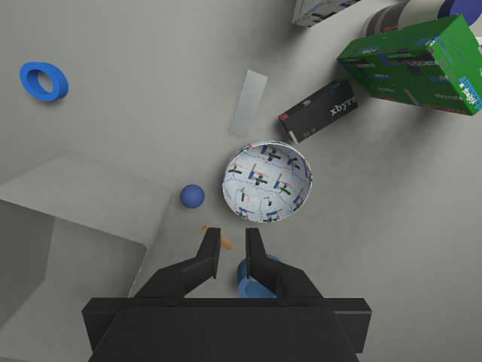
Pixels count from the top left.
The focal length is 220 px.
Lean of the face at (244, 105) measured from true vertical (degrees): 90
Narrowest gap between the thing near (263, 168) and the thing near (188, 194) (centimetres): 4.1
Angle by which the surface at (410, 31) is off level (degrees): 90
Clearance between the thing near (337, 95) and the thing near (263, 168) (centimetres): 0.5
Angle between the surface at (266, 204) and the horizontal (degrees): 58
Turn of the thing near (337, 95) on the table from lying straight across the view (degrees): 33
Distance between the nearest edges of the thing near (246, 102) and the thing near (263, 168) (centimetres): 1.4
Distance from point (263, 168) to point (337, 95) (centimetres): 16.1
